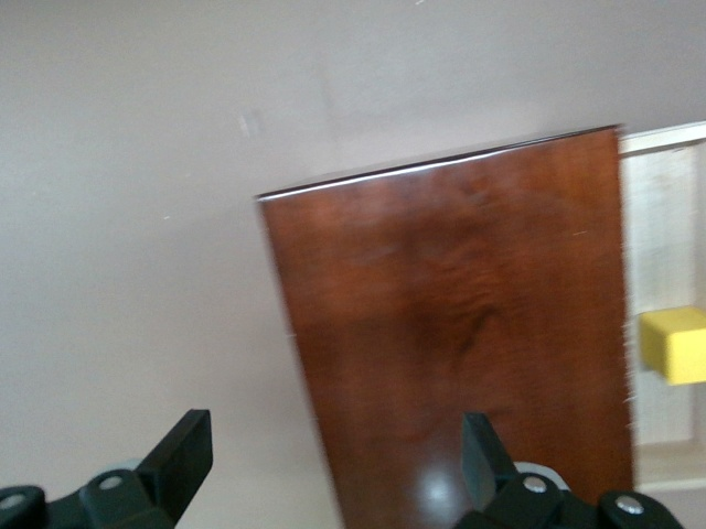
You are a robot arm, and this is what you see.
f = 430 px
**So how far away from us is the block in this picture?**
0.362 m

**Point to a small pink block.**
not in view

